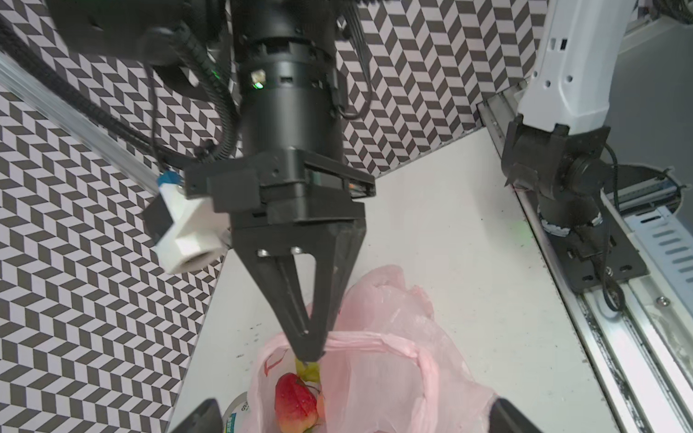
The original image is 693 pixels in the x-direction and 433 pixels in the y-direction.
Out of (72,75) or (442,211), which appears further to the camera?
(72,75)

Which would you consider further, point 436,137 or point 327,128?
point 436,137

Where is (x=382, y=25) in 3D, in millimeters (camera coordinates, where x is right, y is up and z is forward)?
(67, 315, 569)

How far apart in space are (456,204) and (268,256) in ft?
1.34

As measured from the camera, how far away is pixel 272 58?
16.4 cm

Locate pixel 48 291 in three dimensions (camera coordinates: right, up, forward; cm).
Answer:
(-51.4, -12.2, 52.7)

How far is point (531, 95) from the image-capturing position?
310mm

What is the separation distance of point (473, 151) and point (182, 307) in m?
0.71

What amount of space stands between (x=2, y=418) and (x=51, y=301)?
163 millimetres

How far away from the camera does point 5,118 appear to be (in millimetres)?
565

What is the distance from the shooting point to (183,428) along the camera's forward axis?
0.238 feet

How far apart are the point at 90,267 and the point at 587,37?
79.9cm

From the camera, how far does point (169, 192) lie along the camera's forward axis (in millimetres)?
199

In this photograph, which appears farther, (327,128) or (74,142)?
(74,142)

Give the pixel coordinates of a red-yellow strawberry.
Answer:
(296,406)

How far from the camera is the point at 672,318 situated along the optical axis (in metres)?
0.29

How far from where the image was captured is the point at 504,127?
0.55 metres

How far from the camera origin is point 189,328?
711mm
